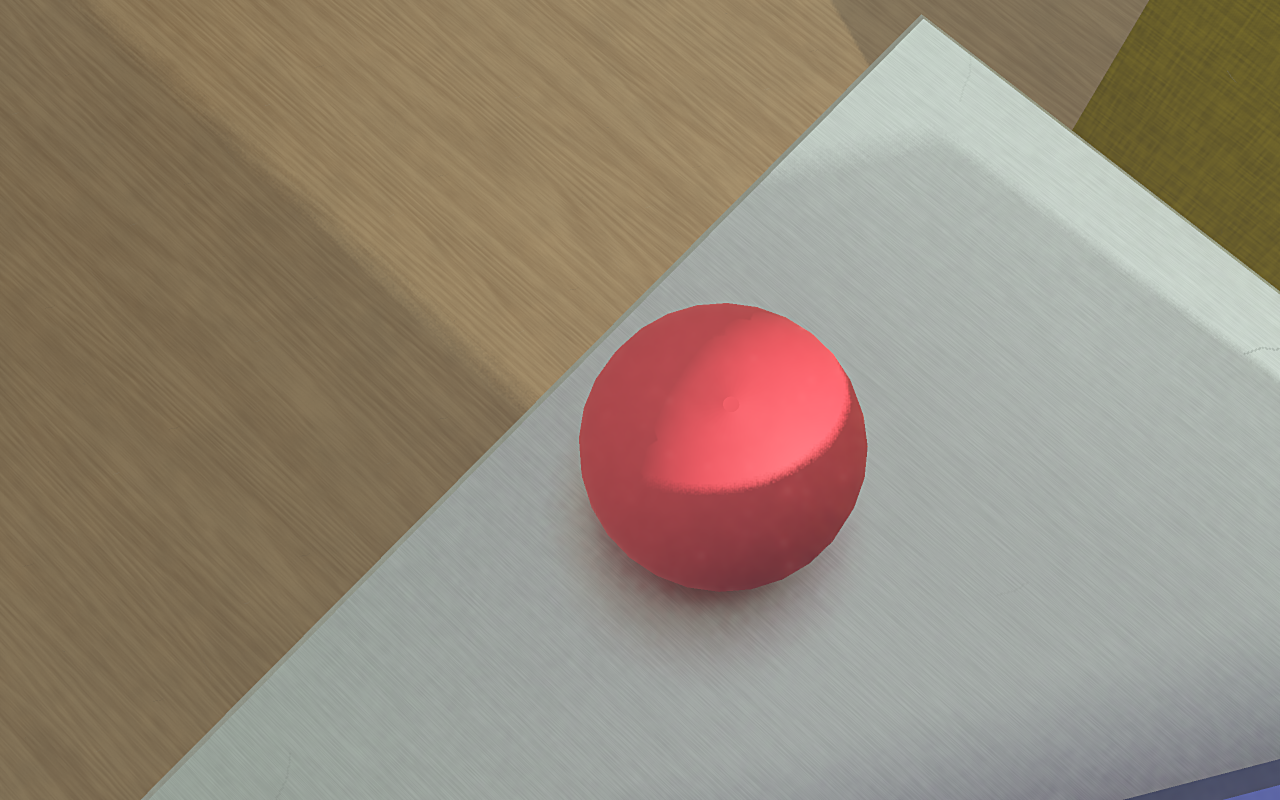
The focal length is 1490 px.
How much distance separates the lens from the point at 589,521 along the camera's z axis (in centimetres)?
39.3

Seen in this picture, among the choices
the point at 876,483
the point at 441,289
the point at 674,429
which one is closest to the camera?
the point at 674,429

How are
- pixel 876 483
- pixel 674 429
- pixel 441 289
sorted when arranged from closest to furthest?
1. pixel 674 429
2. pixel 876 483
3. pixel 441 289

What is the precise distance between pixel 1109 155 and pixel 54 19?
943mm

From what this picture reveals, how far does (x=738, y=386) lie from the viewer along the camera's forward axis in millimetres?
331

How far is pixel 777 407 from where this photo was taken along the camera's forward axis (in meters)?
0.331

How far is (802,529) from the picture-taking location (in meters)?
0.338

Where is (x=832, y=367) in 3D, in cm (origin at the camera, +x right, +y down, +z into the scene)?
(4.5, -0.8, 34.7)

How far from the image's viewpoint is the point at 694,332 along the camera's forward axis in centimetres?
34.2

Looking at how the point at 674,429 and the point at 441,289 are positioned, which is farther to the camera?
the point at 441,289

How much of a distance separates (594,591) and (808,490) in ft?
0.257

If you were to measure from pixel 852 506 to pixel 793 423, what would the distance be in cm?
3.3

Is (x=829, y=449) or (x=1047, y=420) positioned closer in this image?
(x=829, y=449)

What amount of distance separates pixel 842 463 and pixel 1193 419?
0.395ft

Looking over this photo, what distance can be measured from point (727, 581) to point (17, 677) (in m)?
1.007

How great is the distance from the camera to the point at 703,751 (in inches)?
14.76

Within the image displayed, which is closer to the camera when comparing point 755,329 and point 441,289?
point 755,329

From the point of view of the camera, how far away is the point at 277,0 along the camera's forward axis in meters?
1.377

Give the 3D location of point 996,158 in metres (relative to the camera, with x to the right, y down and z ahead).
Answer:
(0.101, -0.069, 0.425)

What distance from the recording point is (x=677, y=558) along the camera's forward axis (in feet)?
1.119

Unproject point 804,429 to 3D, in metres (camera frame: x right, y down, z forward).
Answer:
(0.037, 0.007, 0.332)

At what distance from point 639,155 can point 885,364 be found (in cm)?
95.1

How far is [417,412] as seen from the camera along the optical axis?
4.130 feet
